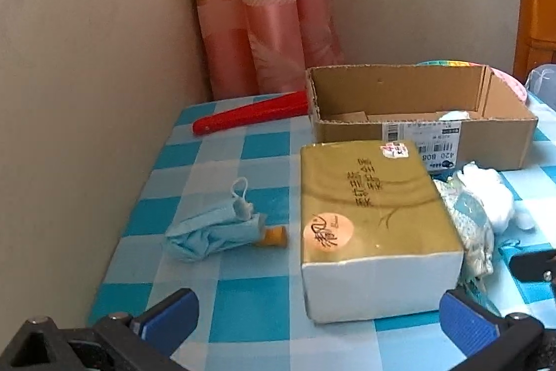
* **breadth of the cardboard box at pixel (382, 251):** 9.4 cm
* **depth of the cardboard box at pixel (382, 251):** 20.6 cm
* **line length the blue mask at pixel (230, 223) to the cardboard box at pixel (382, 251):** 12.1 cm
